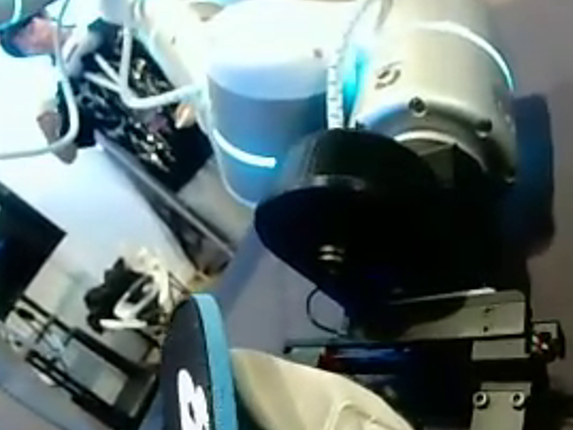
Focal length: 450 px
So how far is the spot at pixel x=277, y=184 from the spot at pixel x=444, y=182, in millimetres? 64 mm
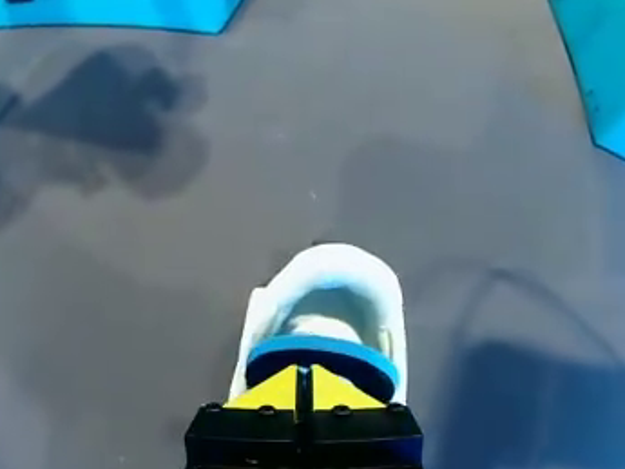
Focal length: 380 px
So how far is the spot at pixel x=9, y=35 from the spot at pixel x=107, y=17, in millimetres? 167 mm
